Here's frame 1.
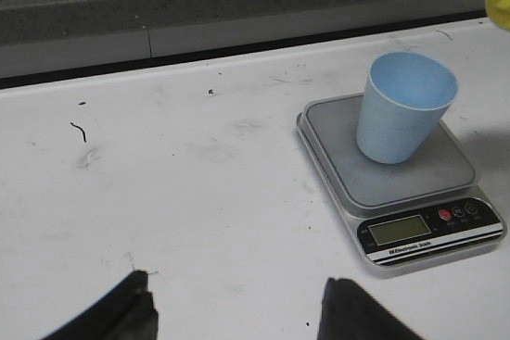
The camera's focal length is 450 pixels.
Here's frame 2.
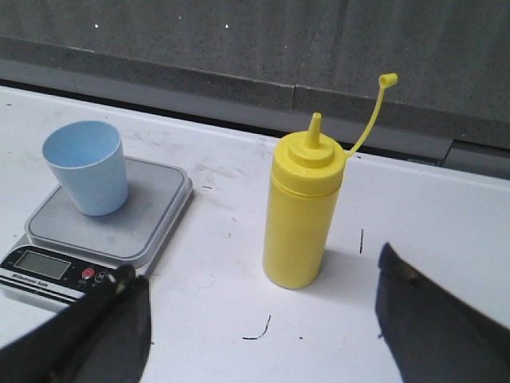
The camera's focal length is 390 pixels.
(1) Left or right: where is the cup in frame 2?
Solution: left
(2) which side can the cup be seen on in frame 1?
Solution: right
